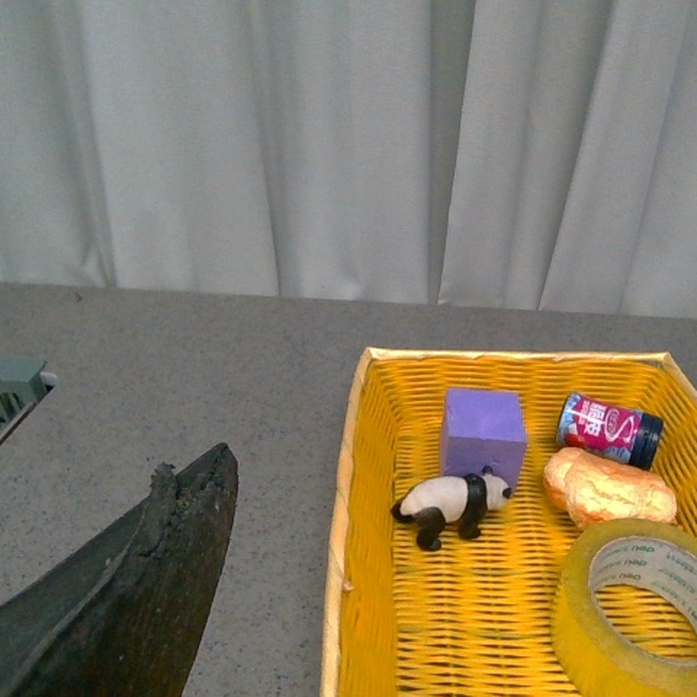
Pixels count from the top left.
1. In a y-up frame laid over the photo, is the y component of the offset vector from the purple cube at pixel 482,436 toward the tape positive or negative?
negative
2. Which direction word would mislead someone about where the purple cube at pixel 482,436 is relative to the tape, left or right?
right
3. A hand sweeping in sideways from the left side of the frame would come level with which one first, the tape or the purple cube at pixel 482,436?
the purple cube
4. If the image is revealed gradually from the bottom up, which of the tape or the purple cube at pixel 482,436 appears first?
the tape
